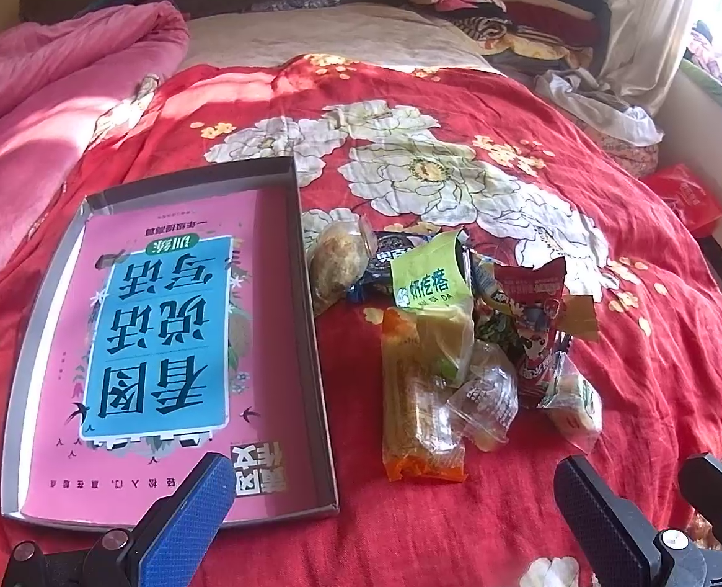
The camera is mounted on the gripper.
1. Estimate how far the surface at (636, 310) lies from the surface at (673, 160) in the physical scene. Measure in inches.
61.6
2. Tell me if the surface at (636, 310) is farther away than the surface at (673, 160). (Y/N)
N
3. Depth estimate for the surface at (338, 103), please. Measure in inches.
19.7
4. Which sits in front relative to the camera, the surface at (463, 444) or the surface at (394, 548)?
surface at (394, 548)
